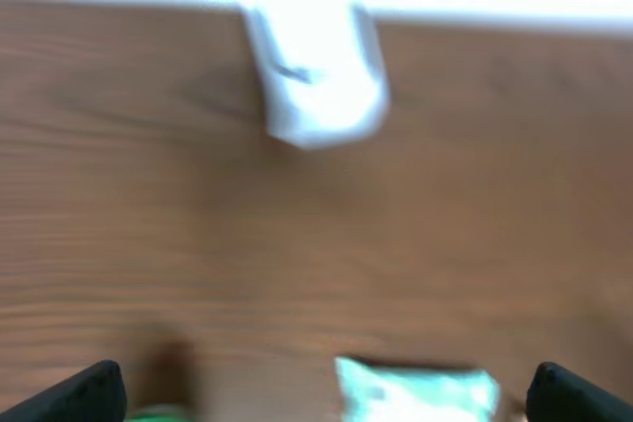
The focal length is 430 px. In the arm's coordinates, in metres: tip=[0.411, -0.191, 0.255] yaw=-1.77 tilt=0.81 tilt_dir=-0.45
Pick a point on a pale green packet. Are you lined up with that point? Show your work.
Pale green packet: at (420, 410)
Going straight down, the gripper lands at: (238, 378)
Offset right in the image ≈ 0.143 m
Offset up in the image ≈ -0.024 m
Image right, in the arm's axes = (cos(yaw), sin(yaw)) = (cos(-1.77), sin(-1.77)) = (-0.198, -0.980)
Image up, in the arm's axes = (-sin(yaw), cos(yaw)) = (0.980, -0.198)
Move = offset right × image right + offset up × image up = 0.143 × (-0.198, -0.980) + (-0.024) × (0.980, -0.198) = (-0.052, -0.135) m
Target = tip + move = (0.411, -0.191) + (-0.052, -0.135) = (0.359, -0.326) m
Distance to move = √((-0.052)² + (-0.135)²) = 0.145 m
Lined up (within 0.02 m)? 0.145 ≥ 0.02, so no
